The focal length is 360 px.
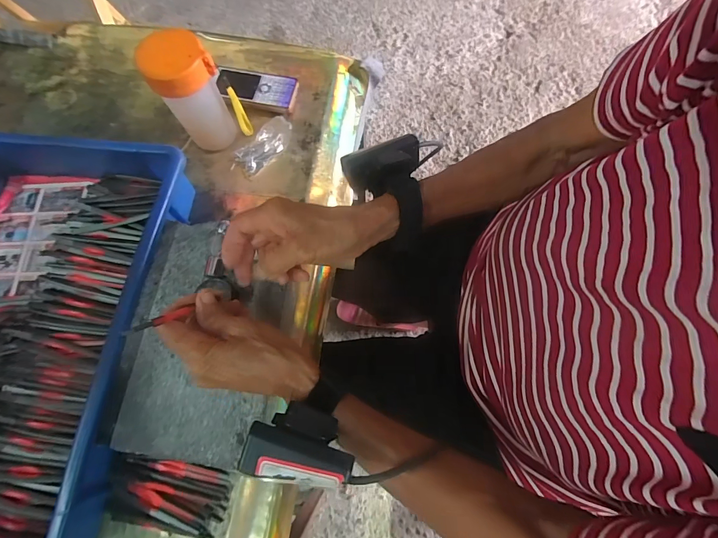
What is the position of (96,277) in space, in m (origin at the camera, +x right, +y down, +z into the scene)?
(-0.287, 0.009, 0.389)

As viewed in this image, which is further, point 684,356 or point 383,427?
point 383,427

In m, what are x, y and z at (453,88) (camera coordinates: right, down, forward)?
(0.315, -0.606, 1.189)

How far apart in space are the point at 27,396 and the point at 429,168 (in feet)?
3.378

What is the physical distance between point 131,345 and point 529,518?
0.362m

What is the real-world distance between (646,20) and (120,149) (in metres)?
1.653

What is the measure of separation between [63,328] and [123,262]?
0.086 meters

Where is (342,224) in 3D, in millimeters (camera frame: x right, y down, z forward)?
(-13, -34, 272)

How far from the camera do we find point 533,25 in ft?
4.119

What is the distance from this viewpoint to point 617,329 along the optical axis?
0.661 feet

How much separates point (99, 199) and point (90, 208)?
1.4cm

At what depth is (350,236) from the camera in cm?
27.6

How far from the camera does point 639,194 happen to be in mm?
197

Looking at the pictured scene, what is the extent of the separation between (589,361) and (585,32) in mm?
1483

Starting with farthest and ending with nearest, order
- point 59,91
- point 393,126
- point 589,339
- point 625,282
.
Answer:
1. point 393,126
2. point 59,91
3. point 589,339
4. point 625,282

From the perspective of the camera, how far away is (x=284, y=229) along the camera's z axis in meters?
0.280

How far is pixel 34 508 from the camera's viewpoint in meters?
0.326

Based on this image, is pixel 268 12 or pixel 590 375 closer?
pixel 590 375

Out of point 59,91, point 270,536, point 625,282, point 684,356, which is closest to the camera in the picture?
point 684,356

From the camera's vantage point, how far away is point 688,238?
16.9 cm

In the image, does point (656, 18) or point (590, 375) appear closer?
point (590, 375)

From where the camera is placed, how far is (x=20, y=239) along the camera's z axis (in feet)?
1.452

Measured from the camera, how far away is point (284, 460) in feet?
0.719
